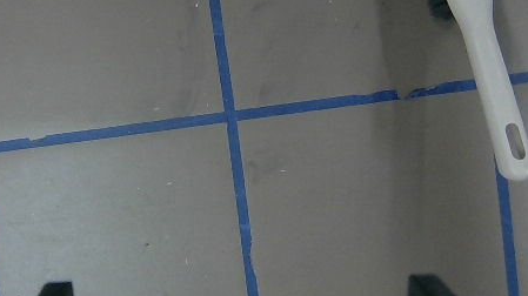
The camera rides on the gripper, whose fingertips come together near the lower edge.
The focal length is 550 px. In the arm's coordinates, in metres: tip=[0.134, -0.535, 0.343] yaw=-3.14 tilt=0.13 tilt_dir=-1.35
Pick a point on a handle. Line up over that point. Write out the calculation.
Handle: pixel (514, 156)
Spot straight below the gripper: (224, 166)
Offset right in the image ~ 0.219 m
Offset up in the image ~ 0.013 m
Image right, in the arm's axes = (cos(yaw), sin(yaw)) = (cos(-3.14), sin(-3.14)) = (-1.000, -0.002)
Image up, in the arm's axes = (-sin(yaw), cos(yaw)) = (0.002, -1.000)
Move = offset right * image right + offset up * image up = 0.219 * (-1.000, -0.002) + 0.013 * (0.002, -1.000) = (-0.219, -0.013) m
Target = tip + move = (0.134, -0.535) + (-0.219, -0.013) = (-0.085, -0.548) m
Distance to move = sqrt((-0.219)**2 + (-0.013)**2) = 0.219 m
Lined up to begin with (within 0.02 m)? 0.219 >= 0.02, so no
